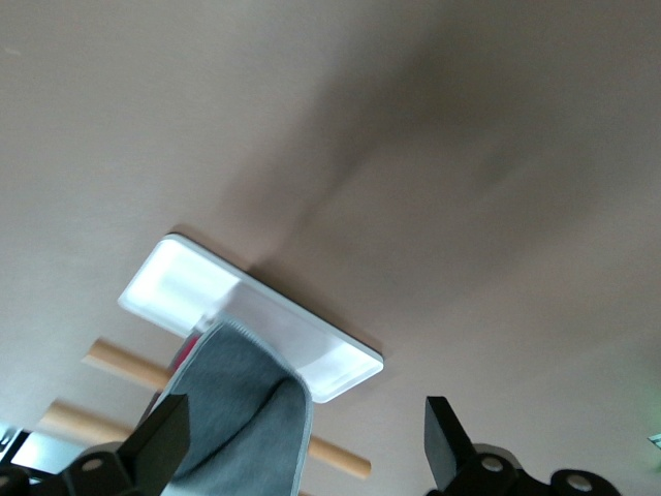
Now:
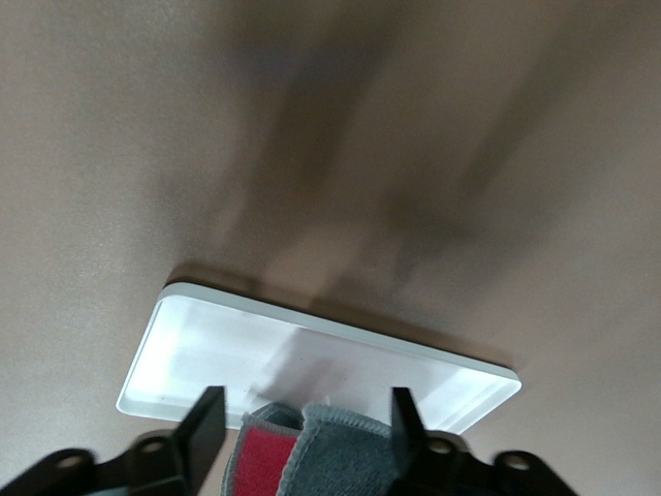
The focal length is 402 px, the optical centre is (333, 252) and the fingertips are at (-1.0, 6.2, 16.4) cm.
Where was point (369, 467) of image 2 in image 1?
[249, 362]
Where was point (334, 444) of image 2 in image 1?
[229, 339]
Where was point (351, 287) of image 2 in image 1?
[275, 266]
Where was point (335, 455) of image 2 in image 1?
[229, 345]
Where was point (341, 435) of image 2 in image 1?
[235, 335]
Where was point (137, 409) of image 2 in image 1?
[130, 308]
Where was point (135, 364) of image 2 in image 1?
[136, 277]
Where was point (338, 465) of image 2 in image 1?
[230, 352]
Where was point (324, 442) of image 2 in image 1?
[224, 335]
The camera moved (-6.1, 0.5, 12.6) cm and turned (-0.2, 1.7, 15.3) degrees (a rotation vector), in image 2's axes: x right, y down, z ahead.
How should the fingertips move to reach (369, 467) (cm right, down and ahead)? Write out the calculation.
In image 1: (249, 362)
Lens distortion: small
With the camera's turn undone = (249, 362) rotated by (0.2, -1.7, -15.3) degrees = (269, 381)
Disparity in x = 269 - 369 = -100 px
Pixels from centre = 269 - 333 = -64 px
Depth = (focal length * move right - pixels from centre * move ahead) / disparity = (402 * (-6.1) - (-64) * 12.6) / (-100) = (-2452.2 - (-806.4)) / (-100) = -1645.8 / (-100) = 16.5 cm
Right of the camera = (x - centre x) * depth / focal length = (369 - 333) * 16.5 / 402 = 1.5 cm
Down from the camera = (y - centre y) * depth / focal length = (467 - 252) * 16.5 / 402 = 8.8 cm
Offset = (right, down, depth) - fingertips = (1.5, 8.8, 16.5) - (-1.0, 6.2, 16.4) = (2.5, 2.6, 0.1) cm
Would closing now pinch that exact spot? no
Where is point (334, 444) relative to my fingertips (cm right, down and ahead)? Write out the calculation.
In image 1: (229, 339)
Lens distortion: small
With the camera's turn undone = (229, 339) rotated by (0.2, -1.7, -15.3) degrees = (243, 364)
Disparity in x = 243 - 334 = -91 px
Pixels from centre = 243 - 333 = -90 px
Depth = (focal length * move right - pixels from centre * move ahead) / disparity = (402 * (-6.1) - (-90) * 12.6) / (-91) = (-2452.2 - (-1134)) / (-91) = -1318.2 / (-91) = 14.5 cm
Right of the camera = (x - centre x) * depth / focal length = (334 - 333) * 14.5 / 402 = 0.0 cm
Down from the camera = (y - centre y) * depth / focal length = (444 - 252) * 14.5 / 402 = 6.9 cm
Offset = (right, down, depth) - fingertips = (0.0, 6.9, 14.5) - (-1.0, 6.2, 16.4) = (1.0, 0.7, -1.9) cm
Would closing now pinch that exact spot? yes
